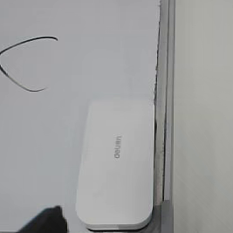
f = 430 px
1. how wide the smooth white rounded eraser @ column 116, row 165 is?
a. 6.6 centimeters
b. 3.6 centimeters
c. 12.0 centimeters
a. 6.6 centimeters
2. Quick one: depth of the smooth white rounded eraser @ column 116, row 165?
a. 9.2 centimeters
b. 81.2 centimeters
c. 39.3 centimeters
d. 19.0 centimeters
c. 39.3 centimeters
